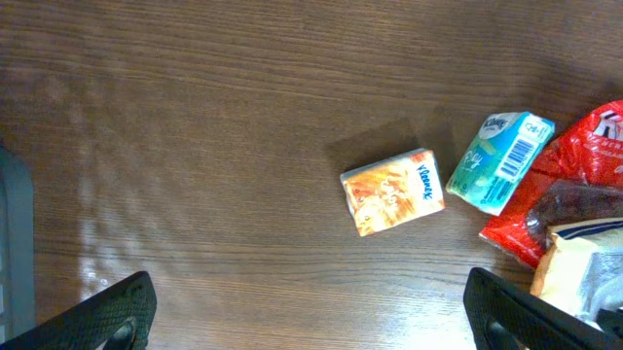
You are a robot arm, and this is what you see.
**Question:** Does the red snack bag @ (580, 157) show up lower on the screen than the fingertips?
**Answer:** No.

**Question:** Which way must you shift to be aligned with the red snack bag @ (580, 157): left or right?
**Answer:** Right, I think.

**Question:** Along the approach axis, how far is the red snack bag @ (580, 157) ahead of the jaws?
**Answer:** 6.3 inches forward.

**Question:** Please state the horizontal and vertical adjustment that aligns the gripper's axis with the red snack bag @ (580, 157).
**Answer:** It's 8.5 inches right and 1.0 inches down.

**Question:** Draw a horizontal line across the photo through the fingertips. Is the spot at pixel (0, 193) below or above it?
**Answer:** In the photo, the spot at pixel (0, 193) is above the fingertips.

